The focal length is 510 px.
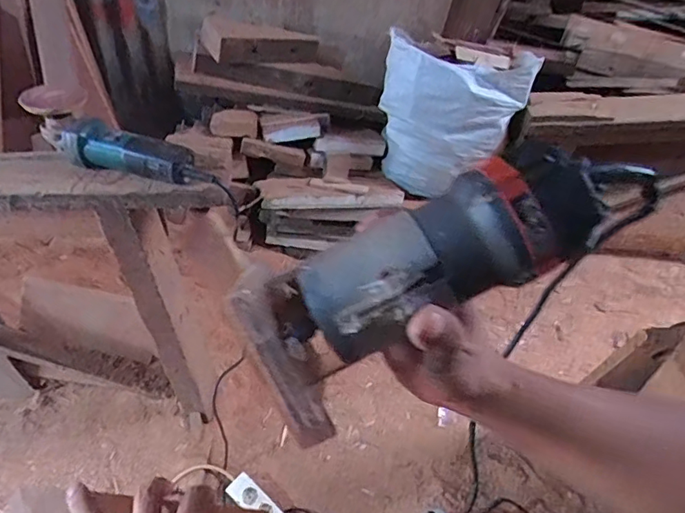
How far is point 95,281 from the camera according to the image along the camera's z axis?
4.406ft

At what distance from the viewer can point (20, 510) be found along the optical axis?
0.412 metres

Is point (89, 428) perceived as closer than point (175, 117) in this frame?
Yes

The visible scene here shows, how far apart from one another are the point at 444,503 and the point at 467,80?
107.5 centimetres

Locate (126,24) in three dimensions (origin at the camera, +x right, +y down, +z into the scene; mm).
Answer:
(-594, -640, 1413)

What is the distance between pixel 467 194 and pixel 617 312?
1600 mm

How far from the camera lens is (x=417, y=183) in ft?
5.132

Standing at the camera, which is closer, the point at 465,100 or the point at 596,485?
the point at 596,485

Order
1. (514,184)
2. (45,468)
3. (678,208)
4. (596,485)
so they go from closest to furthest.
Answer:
(514,184) < (596,485) < (45,468) < (678,208)

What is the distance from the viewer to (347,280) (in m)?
0.287

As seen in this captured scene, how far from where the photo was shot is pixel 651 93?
131.6 cm

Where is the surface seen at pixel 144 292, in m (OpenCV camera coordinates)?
(-0.371, 0.068, 0.964)

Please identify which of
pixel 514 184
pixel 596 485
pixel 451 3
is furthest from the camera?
pixel 451 3

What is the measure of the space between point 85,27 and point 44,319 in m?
0.780

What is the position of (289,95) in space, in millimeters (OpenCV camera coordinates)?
(-159, -487, 1554)

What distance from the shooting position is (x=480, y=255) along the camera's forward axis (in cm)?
28.7

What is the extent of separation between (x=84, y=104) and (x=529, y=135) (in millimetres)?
1163

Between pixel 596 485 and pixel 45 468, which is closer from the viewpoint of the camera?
pixel 596 485

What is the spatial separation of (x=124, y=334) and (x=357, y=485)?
698 millimetres

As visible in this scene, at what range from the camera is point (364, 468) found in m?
1.359

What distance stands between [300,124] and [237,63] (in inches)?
9.60

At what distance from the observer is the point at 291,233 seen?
164.9cm

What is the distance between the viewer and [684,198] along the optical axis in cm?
143.8
